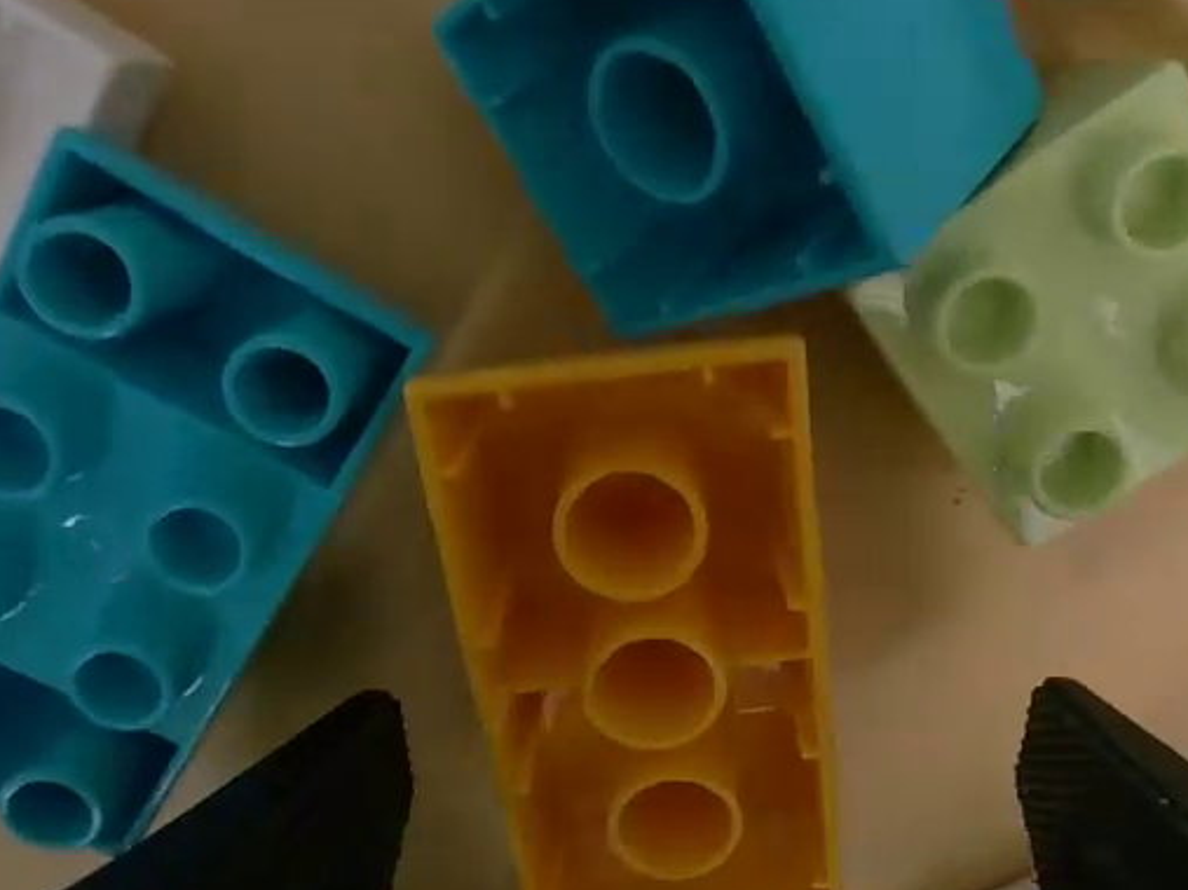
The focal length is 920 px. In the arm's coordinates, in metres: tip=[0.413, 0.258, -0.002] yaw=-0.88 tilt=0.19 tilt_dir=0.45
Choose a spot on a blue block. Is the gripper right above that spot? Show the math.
Blue block: at (882, 22)
Going straight down, the gripper lands at: (718, 736)
Offset right in the picture: about 0.011 m
Offset up in the picture: about 0.067 m
Picture right, in the arm's axes = (cos(yaw), sin(yaw)) = (cos(-0.88), sin(-0.88)) = (0.637, -0.771)
Picture up, in the arm's axes = (-sin(yaw), cos(yaw)) = (0.771, 0.637)
Move = offset right * picture right + offset up * picture up = 0.011 * (0.637, -0.771) + 0.067 * (0.771, 0.637) = (0.059, 0.034) m
New position = tip + move = (0.413, 0.258) + (0.059, 0.034) = (0.472, 0.292) m
Length of the move = sqrt(0.059^2 + 0.034^2) = 0.068 m
Lined up (within 0.02 m)? 0.068 >= 0.02, so no
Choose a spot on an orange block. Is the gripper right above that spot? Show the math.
Orange block: at (765, 863)
Going straight down, the gripper lands at: (718, 736)
Offset right in the picture: about 0.005 m
Offset up in the picture: about -0.013 m
Picture right, in the arm's axes = (cos(yaw), sin(yaw)) = (cos(-0.88), sin(-0.88)) = (0.637, -0.771)
Picture up, in the arm's axes = (-sin(yaw), cos(yaw)) = (0.771, 0.637)
Move = offset right * picture right + offset up * picture up = 0.005 * (0.637, -0.771) + (-0.013) * (0.771, 0.637) = (-0.007, -0.012) m
New position = tip + move = (0.413, 0.258) + (-0.007, -0.012) = (0.406, 0.246) m
Length of the move = sqrt((-0.007)^2 + (-0.012)^2) = 0.014 m
Lined up (within 0.02 m)? 0.014 < 0.02, so yes
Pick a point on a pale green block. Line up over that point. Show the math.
Pale green block: at (1114, 312)
Going straight down, the gripper lands at: (718, 736)
Offset right in the picture: about 0.033 m
Offset up in the picture: about 0.044 m
Picture right, in the arm's axes = (cos(yaw), sin(yaw)) = (cos(-0.88), sin(-0.88)) = (0.637, -0.771)
Picture up, in the arm's axes = (-sin(yaw), cos(yaw)) = (0.771, 0.637)
Move = offset right * picture right + offset up * picture up = 0.033 * (0.637, -0.771) + 0.044 * (0.771, 0.637) = (0.055, 0.003) m
New position = tip + move = (0.413, 0.258) + (0.055, 0.003) = (0.468, 0.261) m
Length of the move = sqrt(0.055^2 + 0.003^2) = 0.055 m
Lined up to begin with (within 0.02 m)? 0.055 >= 0.02, so no
